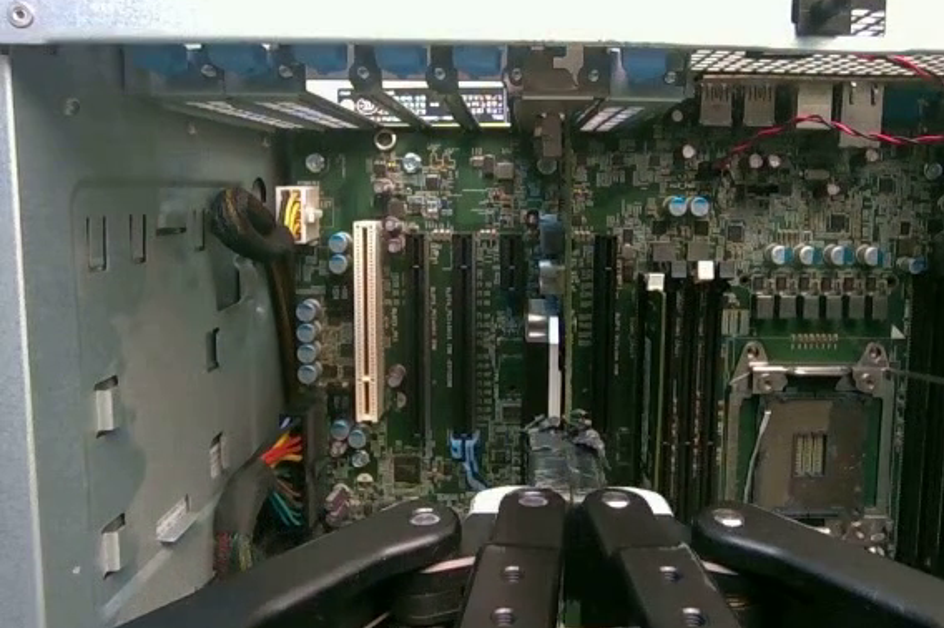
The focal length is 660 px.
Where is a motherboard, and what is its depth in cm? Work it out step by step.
Position in the image: (667, 299)
Opposite edges: (296, 290), (913, 322)
Size in the image = √((913 − 296)² + (322 − 290)²) = 618 px
True size ≈ 27.6 cm
Depth = focal length × true size ÷ size in the image = 660 × 27.6 ÷ 618 = 29.5 cm
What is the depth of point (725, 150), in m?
0.282
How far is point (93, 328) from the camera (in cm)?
16.5
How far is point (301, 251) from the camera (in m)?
0.286
